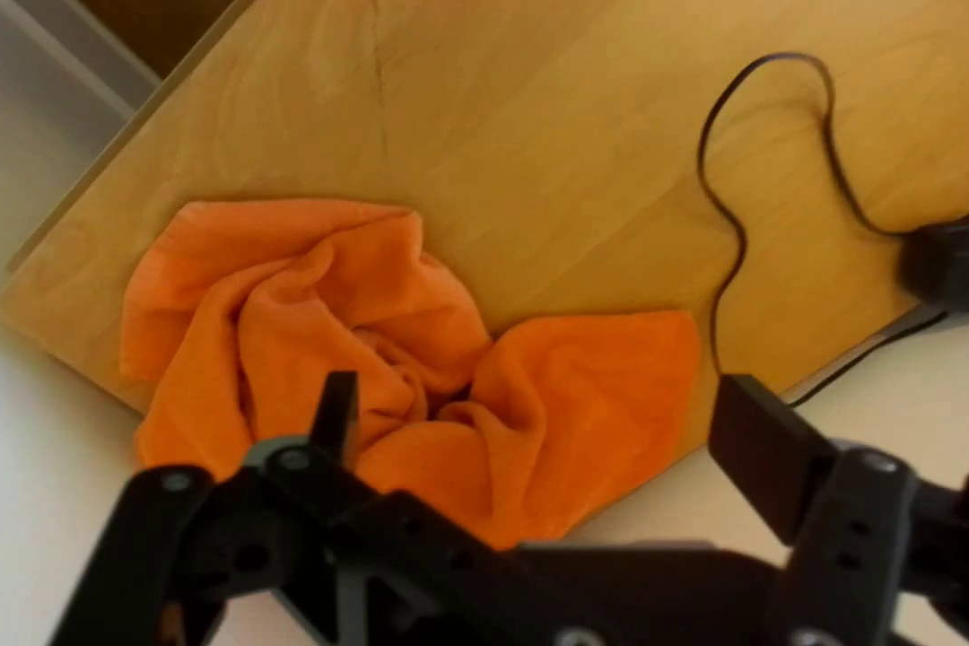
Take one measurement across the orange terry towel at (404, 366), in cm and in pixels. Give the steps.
Physical size ≈ 41.8 cm
Opposite edges: (125, 301), (679, 431)
Size in the image = √((679 - 125)² + (431 - 301)²) = 569 px
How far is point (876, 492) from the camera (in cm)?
10.4
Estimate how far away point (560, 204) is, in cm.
44.2
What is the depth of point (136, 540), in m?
0.093
